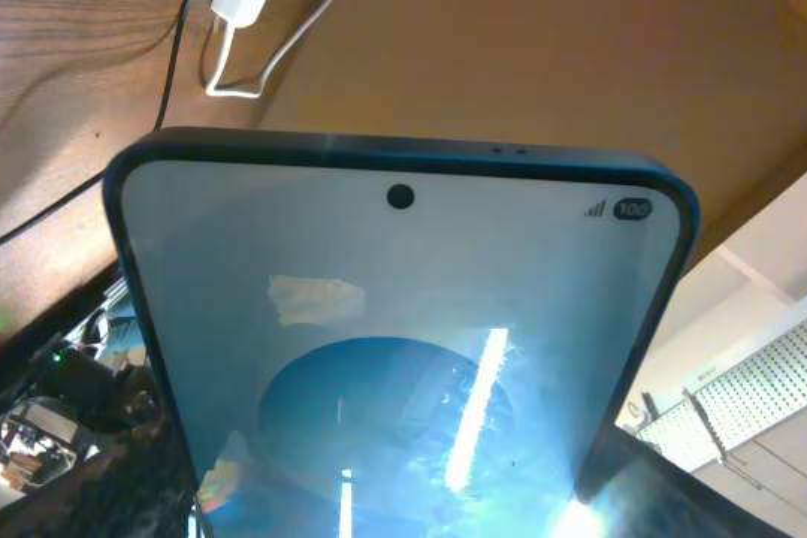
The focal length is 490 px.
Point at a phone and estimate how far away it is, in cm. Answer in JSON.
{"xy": [401, 290], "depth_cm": 7.2}
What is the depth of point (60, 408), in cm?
47.9
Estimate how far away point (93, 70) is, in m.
0.327
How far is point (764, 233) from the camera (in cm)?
225.5
